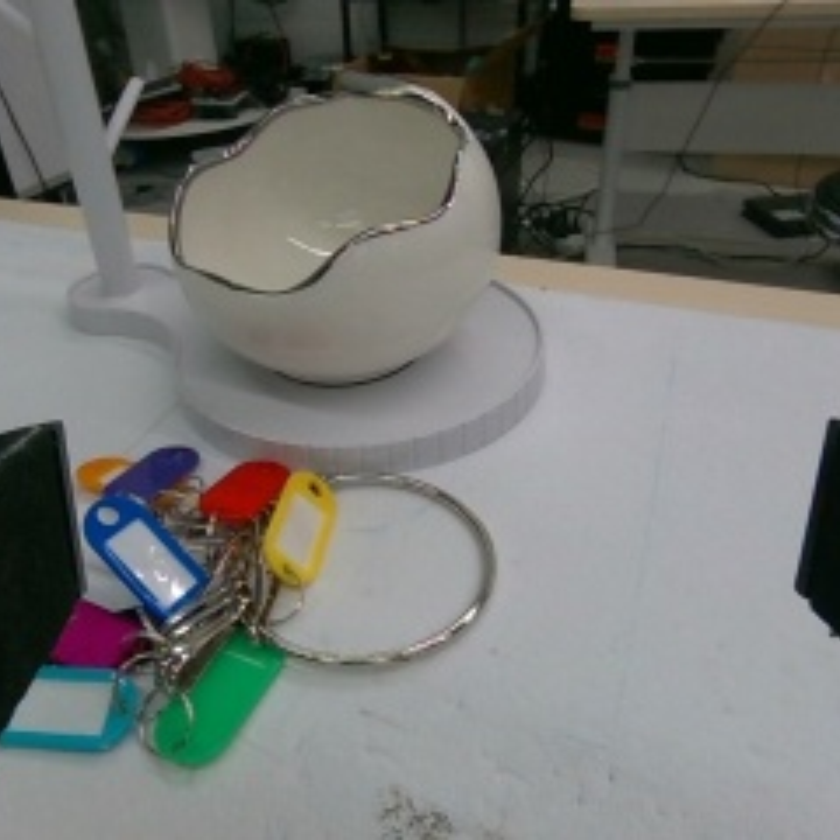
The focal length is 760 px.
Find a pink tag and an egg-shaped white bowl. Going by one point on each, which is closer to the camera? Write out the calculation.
Pink tag: pixel (96, 638), depth ≈ 22.7 cm
Egg-shaped white bowl: pixel (337, 218), depth ≈ 35.7 cm
Compare the depths: 22.7 < 35.7
Closer: pink tag
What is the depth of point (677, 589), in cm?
23.8
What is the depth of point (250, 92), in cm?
296.8
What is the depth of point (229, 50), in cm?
304.7
